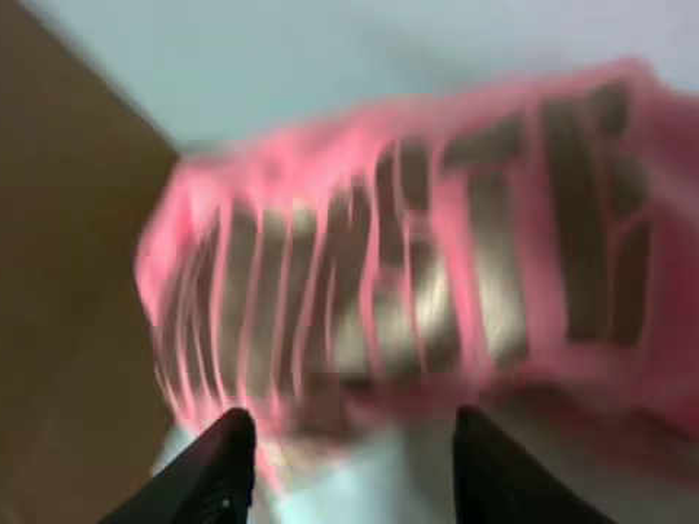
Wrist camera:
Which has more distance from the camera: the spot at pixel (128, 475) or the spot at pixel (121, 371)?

the spot at pixel (121, 371)

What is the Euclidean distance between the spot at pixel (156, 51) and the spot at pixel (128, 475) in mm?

about 308 mm

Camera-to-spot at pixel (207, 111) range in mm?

about 411 mm

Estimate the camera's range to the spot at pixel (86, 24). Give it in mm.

about 363 mm

